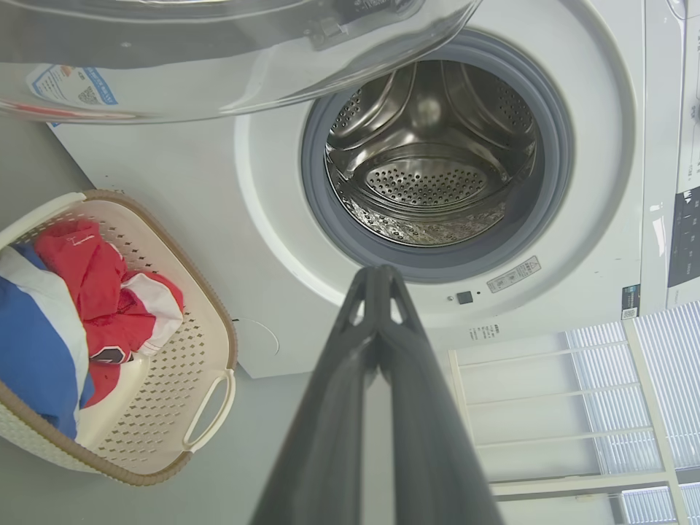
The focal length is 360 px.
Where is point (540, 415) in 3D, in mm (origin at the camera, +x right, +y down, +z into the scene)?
(998, 807, 1787)

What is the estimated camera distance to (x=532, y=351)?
1862mm

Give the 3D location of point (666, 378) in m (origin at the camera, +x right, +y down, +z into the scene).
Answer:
(1.520, 0.569, 1.537)

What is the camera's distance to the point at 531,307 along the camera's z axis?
52.0cm

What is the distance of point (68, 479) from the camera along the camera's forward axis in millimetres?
466

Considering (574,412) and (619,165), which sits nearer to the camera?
(619,165)

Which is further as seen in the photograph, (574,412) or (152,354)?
(574,412)

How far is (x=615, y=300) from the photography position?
19.17 inches

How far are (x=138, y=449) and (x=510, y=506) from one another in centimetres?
191.6

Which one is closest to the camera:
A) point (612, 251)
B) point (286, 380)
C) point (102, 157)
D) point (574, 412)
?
point (612, 251)

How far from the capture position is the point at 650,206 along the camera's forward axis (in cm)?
40.1

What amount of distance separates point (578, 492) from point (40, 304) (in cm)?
218.3

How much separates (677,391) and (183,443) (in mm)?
2106

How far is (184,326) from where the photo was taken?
56.3 centimetres

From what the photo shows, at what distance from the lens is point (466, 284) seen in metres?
0.545

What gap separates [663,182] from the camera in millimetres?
383

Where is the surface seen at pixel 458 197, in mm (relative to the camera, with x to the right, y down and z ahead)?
(264, -161, 849)

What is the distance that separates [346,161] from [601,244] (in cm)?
59.5

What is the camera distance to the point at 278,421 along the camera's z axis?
0.846 m

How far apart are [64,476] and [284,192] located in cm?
44.1

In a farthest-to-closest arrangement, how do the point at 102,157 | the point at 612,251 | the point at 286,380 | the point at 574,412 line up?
the point at 574,412 > the point at 286,380 > the point at 102,157 > the point at 612,251

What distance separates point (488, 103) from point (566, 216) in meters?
0.363

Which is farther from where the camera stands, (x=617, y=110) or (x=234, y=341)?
(x=234, y=341)
